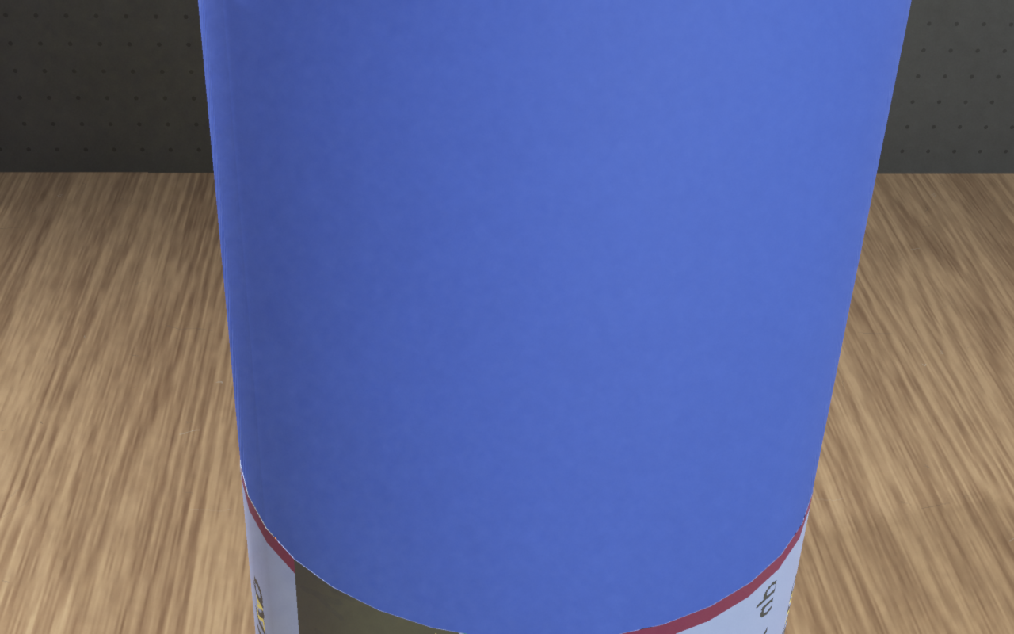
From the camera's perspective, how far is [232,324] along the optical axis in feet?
0.598

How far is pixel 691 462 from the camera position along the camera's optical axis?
0.164 meters

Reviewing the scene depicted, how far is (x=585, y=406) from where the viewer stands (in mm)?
155

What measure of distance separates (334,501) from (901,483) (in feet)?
1.036

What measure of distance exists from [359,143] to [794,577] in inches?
4.12

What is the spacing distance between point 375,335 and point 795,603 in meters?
0.277

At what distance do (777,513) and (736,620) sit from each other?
0.017 metres

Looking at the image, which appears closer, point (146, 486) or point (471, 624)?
point (471, 624)

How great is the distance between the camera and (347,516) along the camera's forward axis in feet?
0.569

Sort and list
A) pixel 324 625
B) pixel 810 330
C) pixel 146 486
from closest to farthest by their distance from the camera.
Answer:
pixel 810 330 → pixel 324 625 → pixel 146 486

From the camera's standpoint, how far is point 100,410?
467 mm

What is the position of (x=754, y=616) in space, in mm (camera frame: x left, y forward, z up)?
(-35, 192, -42)

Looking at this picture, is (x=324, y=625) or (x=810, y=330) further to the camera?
(x=324, y=625)

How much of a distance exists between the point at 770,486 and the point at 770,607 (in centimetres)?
2.7

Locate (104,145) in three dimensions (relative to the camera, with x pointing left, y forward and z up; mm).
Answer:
(179, 608, 76)

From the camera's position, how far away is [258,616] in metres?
0.210

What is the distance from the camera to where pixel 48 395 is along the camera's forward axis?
0.473 meters

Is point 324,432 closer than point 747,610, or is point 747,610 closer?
point 324,432

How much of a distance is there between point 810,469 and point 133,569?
26.8 centimetres

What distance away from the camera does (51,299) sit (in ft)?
1.721

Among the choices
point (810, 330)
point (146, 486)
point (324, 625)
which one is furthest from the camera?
point (146, 486)

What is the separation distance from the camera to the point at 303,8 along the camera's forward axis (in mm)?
141

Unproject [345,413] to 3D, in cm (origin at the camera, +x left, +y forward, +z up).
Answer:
(1.9, 16.4, -1.2)
